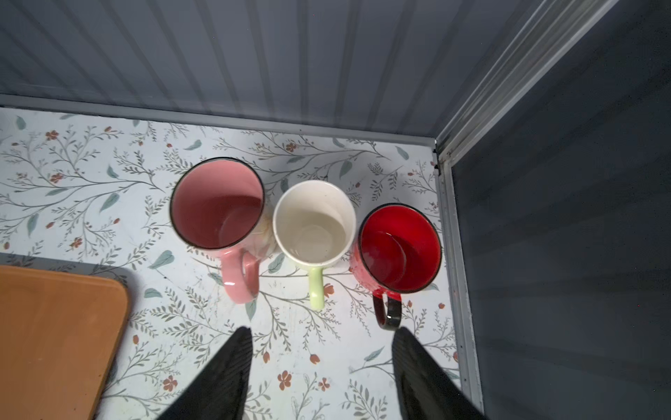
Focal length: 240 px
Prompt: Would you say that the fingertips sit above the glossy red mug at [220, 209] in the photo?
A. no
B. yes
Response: A. no

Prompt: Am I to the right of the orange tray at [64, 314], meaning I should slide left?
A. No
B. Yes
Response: B. Yes

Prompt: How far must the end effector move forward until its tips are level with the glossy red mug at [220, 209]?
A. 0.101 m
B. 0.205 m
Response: B. 0.205 m

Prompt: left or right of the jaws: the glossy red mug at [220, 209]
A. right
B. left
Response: B. left

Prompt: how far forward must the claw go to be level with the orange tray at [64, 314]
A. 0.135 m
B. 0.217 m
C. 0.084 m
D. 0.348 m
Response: A. 0.135 m

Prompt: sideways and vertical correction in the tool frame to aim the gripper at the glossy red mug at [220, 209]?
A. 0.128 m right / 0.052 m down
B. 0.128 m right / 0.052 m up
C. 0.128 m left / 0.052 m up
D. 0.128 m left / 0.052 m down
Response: D. 0.128 m left / 0.052 m down

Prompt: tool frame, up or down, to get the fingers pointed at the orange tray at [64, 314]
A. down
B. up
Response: A. down

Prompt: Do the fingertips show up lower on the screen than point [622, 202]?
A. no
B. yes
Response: B. yes

